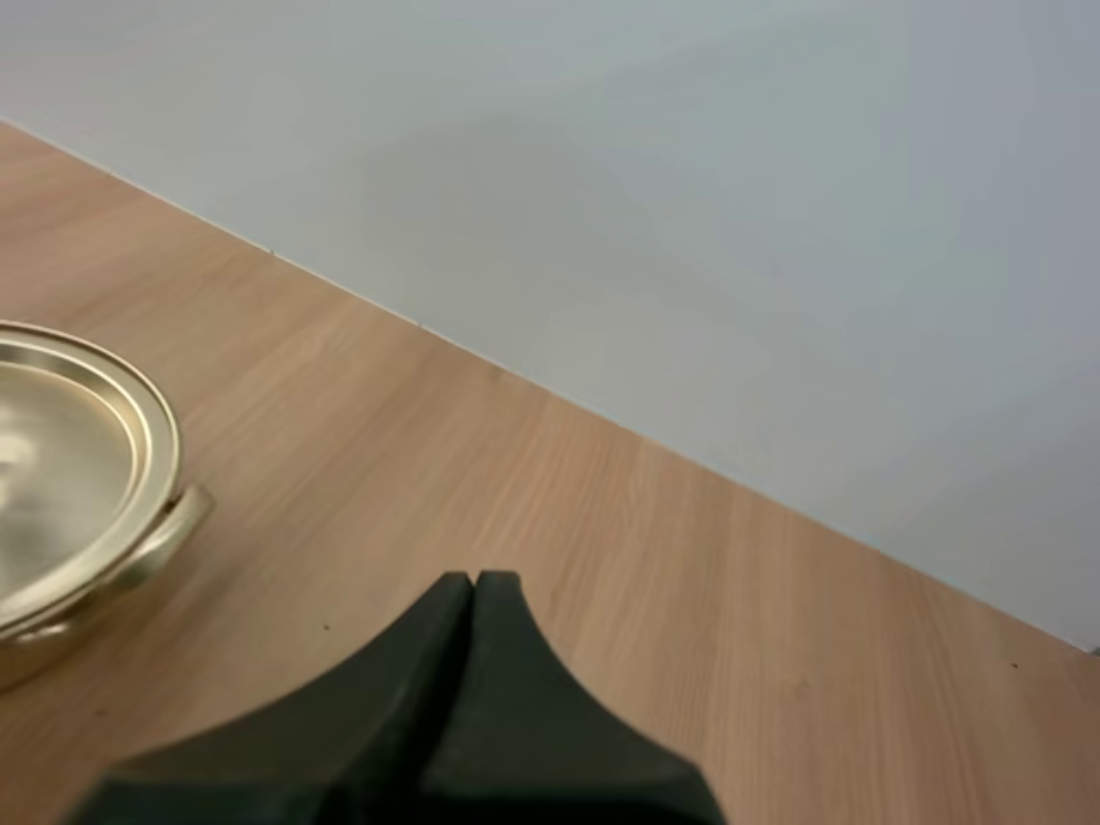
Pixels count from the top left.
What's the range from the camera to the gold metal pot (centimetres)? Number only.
26

